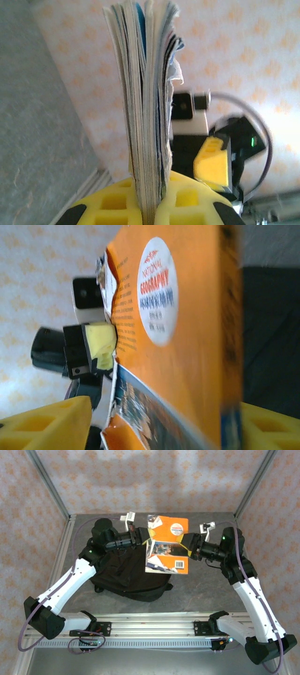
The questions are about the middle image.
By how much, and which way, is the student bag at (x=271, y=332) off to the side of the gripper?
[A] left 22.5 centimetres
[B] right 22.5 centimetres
[B]
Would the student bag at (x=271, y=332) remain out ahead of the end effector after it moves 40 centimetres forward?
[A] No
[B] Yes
[A]
